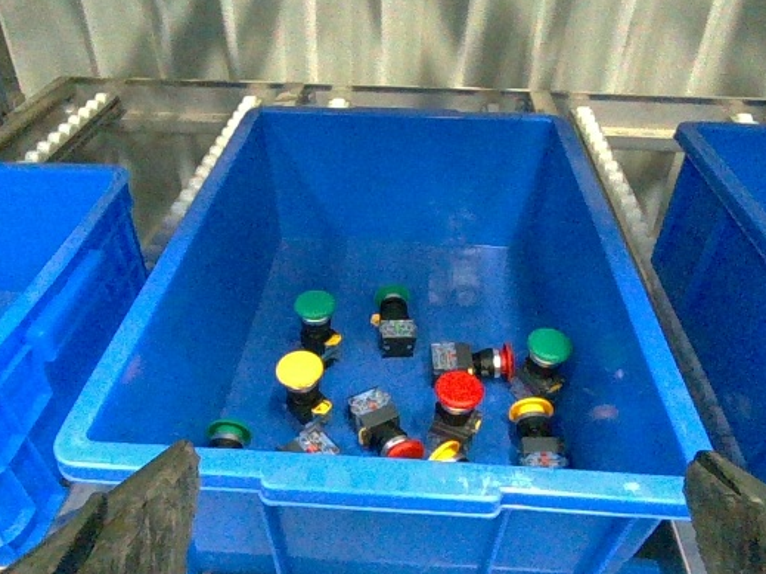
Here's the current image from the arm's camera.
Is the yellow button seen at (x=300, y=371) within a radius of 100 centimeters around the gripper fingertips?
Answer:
yes
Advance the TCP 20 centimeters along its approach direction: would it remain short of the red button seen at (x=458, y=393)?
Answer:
yes
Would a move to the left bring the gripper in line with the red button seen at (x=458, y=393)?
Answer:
no
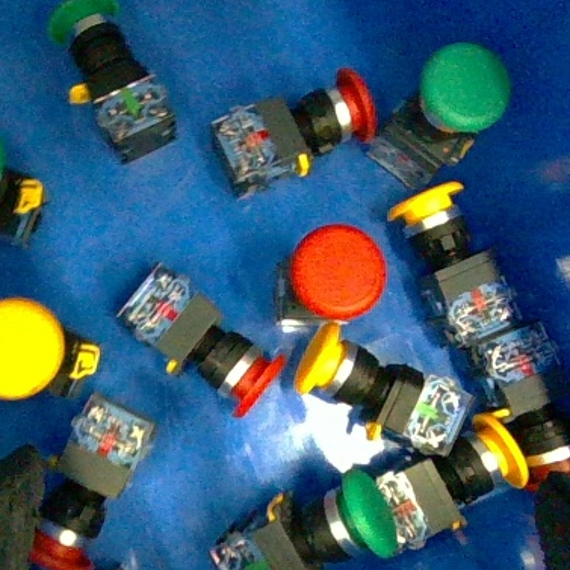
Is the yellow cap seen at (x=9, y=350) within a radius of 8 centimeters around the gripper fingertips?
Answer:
no
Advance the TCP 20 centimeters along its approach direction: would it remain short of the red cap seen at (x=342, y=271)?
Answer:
no
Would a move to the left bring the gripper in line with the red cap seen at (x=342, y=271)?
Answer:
no
